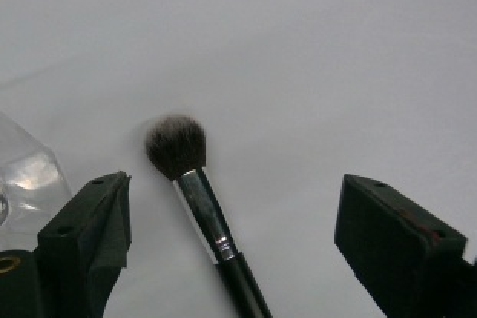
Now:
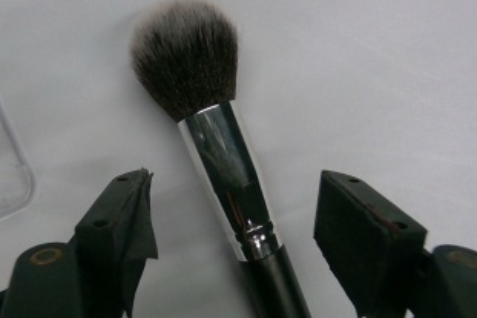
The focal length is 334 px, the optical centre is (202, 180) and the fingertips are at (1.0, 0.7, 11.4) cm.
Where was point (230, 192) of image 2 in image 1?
[206, 219]
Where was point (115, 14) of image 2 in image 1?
[134, 122]
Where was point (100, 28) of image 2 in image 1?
[125, 131]
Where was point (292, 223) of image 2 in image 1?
[249, 240]
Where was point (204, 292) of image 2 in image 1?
[186, 292]
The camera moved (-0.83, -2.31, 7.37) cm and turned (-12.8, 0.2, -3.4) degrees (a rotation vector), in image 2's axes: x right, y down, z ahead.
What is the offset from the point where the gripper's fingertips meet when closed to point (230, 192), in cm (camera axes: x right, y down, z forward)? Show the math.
Same point in image 1: (206, 219)
Lens distortion: small
With the camera's turn undone = (206, 219) rotated by (12.8, -0.2, 3.4) degrees = (205, 144)
Parallax in y = 144 - 192 = -48 px
Pixels from centre = 144 - 180 = -36 px
Depth = (focal length * move down - pixels from centre * move ahead) / parallax = (334 * (-2.31) - (-36) * 7.37) / (-48) = (-771.54 - (-265.32)) / (-48) = -506.22 / (-48) = 10.5 cm
Right of the camera = (x - centre x) * depth / focal length = (230 - 202) * 10.5 / 334 = 0.9 cm
Down from the camera = (y - centre y) * depth / focal length = (192 - 180) * 10.5 / 334 = 0.4 cm
Offset = (right, down, depth) - fingertips = (0.9, 0.4, 10.5) - (1.0, 0.7, 11.4) = (-0.1, -0.3, -0.9) cm
Between the fingers? yes
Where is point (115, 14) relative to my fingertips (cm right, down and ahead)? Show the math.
Same point in image 1: (134, 122)
Lens distortion: small, but the parallax is too slight for a reliable depth
Estimated depth ≈ 12.0 cm
Right of the camera = (x - centre x) * depth / focal length = (115 - 202) * 12.0 / 334 = -3.1 cm
Down from the camera = (y - centre y) * depth / focal length = (14 - 180) * 12.0 / 334 = -6.0 cm
Offset = (right, down, depth) - fingertips = (-3.1, -6.0, 12.0) - (1.0, 0.7, 11.4) = (-4.1, -6.7, 0.6) cm
Between the fingers? no
